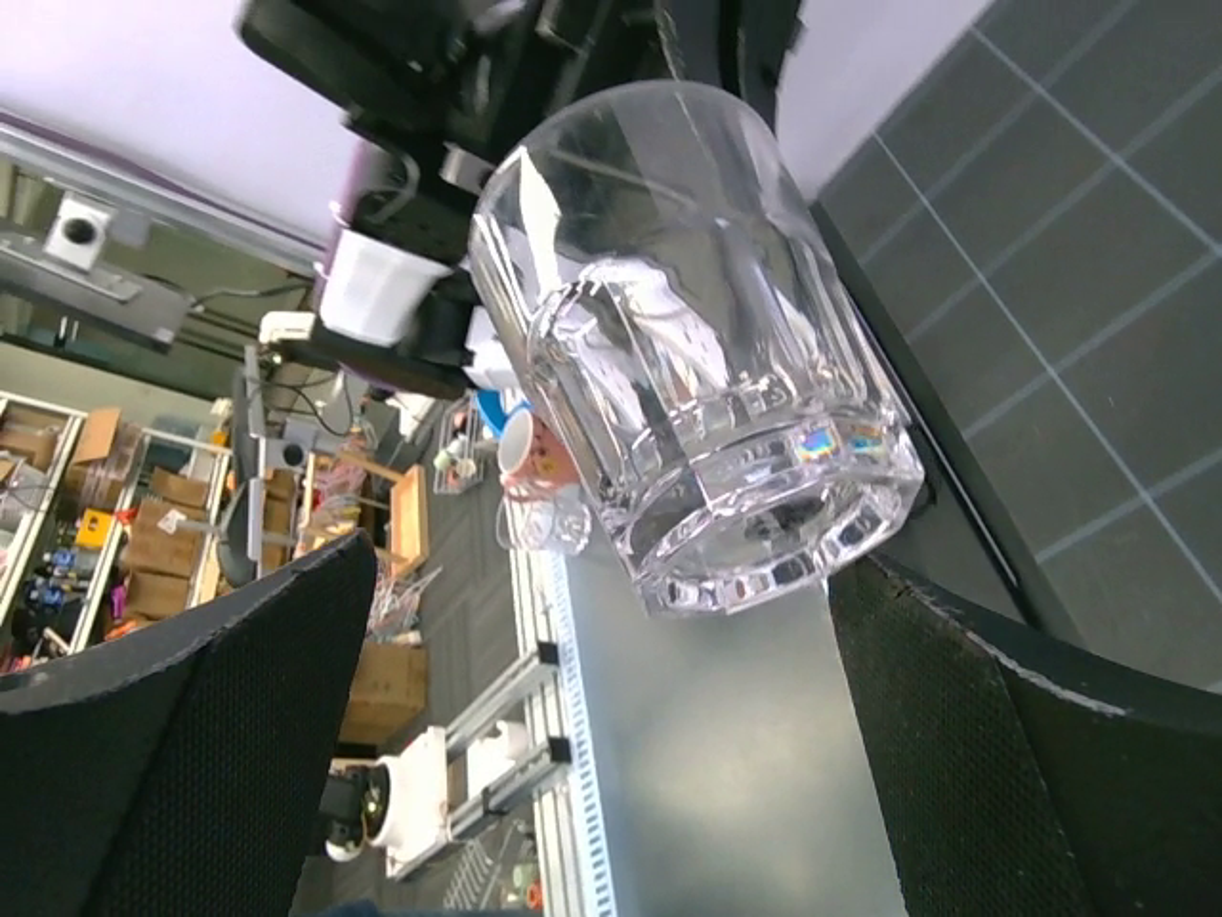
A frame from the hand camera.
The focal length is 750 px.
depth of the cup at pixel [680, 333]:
10.7 cm.
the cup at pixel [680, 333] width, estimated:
5.1 cm.
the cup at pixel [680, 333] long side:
8.7 cm.
